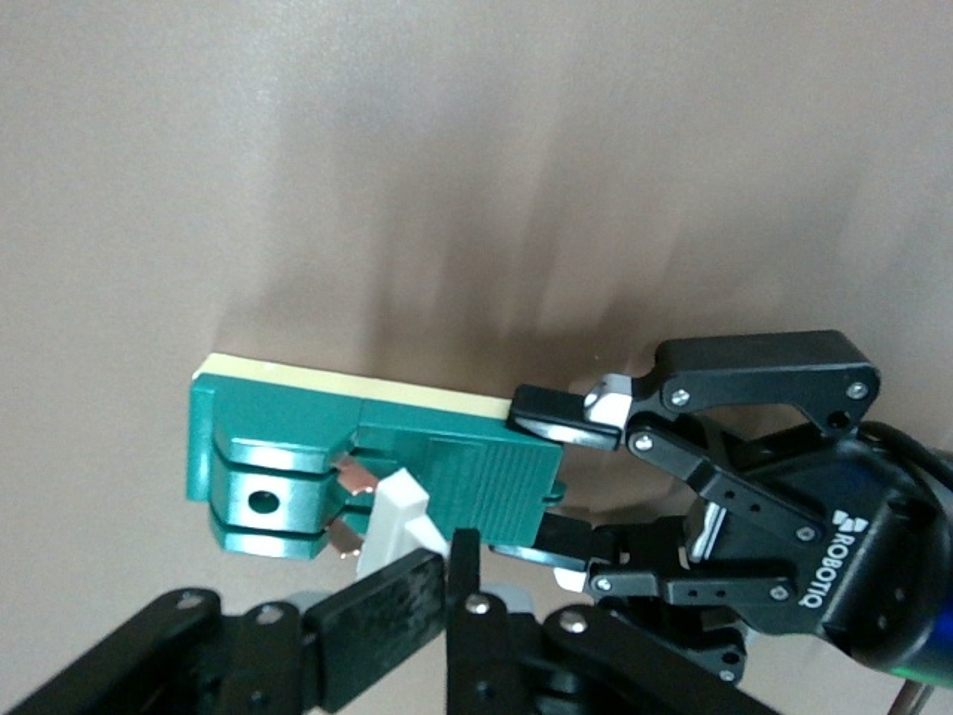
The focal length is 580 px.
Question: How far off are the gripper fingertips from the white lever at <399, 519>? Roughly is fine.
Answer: 27 mm.

